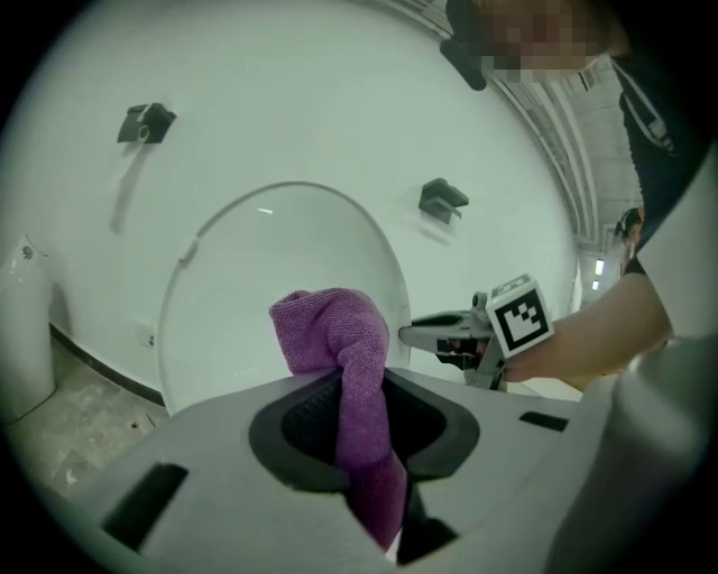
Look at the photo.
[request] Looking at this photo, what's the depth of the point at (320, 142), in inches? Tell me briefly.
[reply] Approximately 17.0 inches.
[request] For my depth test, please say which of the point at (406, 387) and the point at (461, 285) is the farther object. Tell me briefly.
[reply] Looks like the point at (461, 285).
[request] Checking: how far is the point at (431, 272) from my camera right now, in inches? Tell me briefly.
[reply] Close to 25.2 inches.
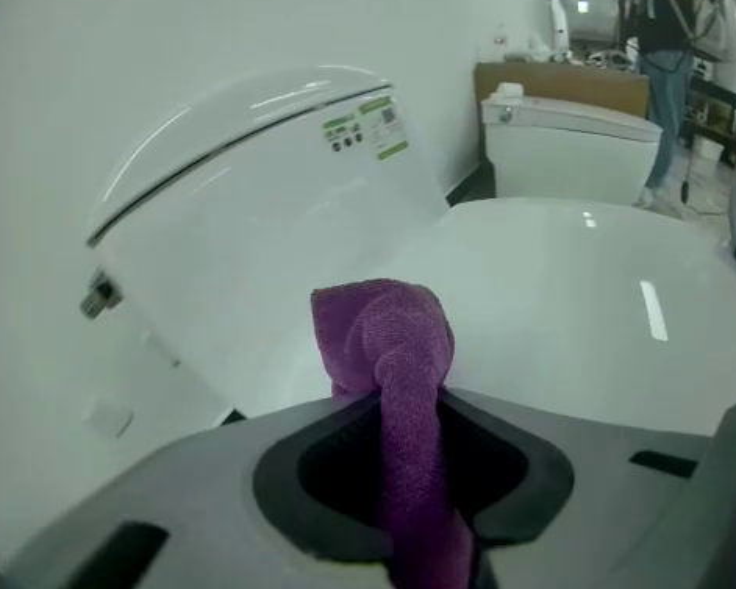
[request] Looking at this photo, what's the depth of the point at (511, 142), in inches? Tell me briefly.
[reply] Approximately 25.0 inches.
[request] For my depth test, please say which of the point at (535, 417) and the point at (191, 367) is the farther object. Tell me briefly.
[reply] Looks like the point at (191, 367).
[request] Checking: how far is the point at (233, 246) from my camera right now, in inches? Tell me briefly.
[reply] Close to 7.2 inches.
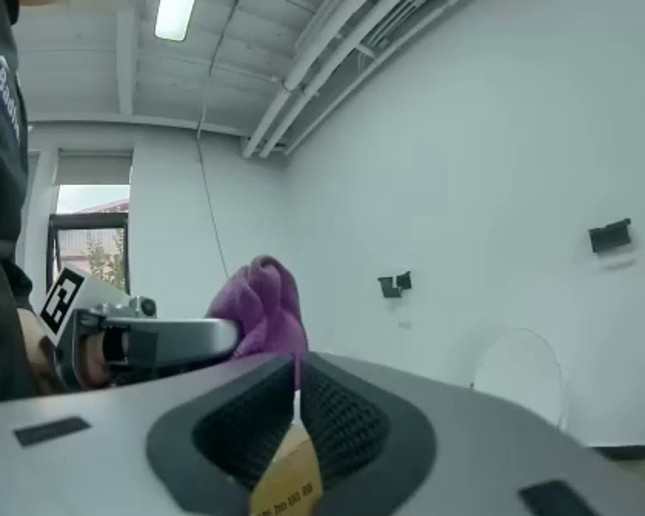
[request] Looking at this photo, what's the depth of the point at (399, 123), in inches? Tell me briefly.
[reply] Approximately 52.1 inches.
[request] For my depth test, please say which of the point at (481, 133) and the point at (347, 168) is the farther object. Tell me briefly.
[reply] Looks like the point at (347, 168).
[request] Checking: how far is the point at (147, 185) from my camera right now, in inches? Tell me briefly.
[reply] Close to 60.5 inches.
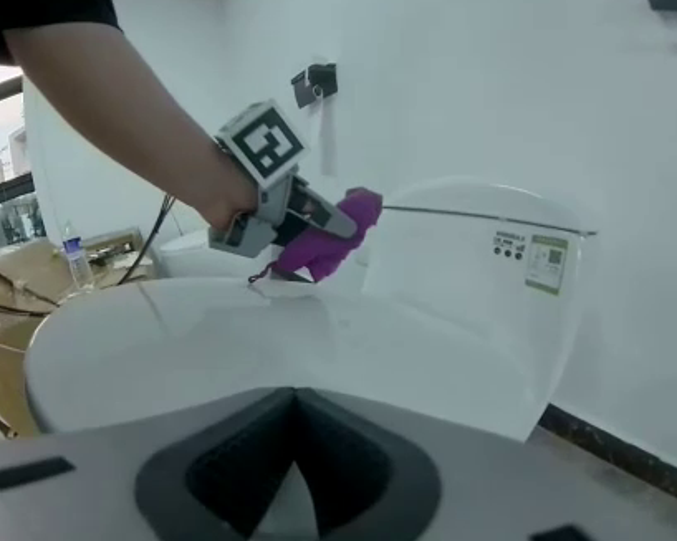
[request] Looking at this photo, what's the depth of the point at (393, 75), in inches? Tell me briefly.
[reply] Approximately 26.1 inches.
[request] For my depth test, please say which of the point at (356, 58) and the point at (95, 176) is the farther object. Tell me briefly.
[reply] Looks like the point at (95, 176).
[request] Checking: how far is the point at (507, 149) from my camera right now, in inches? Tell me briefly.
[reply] Close to 20.5 inches.
